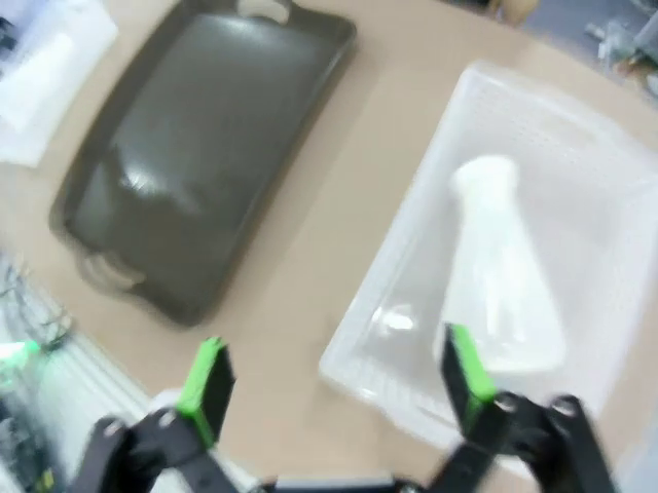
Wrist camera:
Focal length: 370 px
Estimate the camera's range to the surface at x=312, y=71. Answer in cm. 38.4 centimeters
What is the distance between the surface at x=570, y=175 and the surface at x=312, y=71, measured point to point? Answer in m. 0.299 meters
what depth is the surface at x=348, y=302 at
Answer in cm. 34.6 centimeters
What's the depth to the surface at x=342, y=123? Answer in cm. 37.2 centimeters
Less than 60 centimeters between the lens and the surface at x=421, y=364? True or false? true
